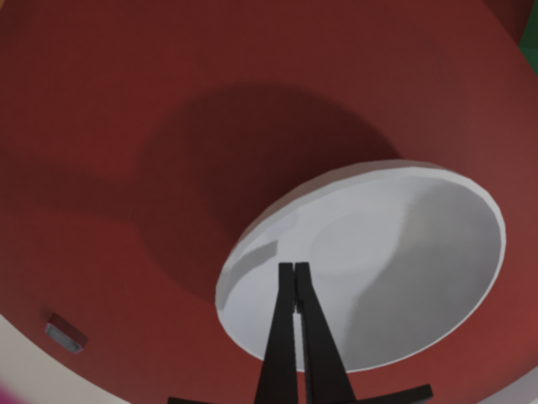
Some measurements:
Input: Horizontal alignment with the bowl near (369, 259) requires moving which way, left or right?
Output: right
Input: Quick one: lateral offset from the jaws to the surface at (23, 295)? No need to be exact.
Output: 403 mm left
Input: I need the approach-axis distance from the fingertips to the tray near (68, 332). No need to be exact.
Output: ~24 mm
Input: How far must you still advance to be level with the bowl near (369, 259)? No need to be exact.
Output: ~18 mm
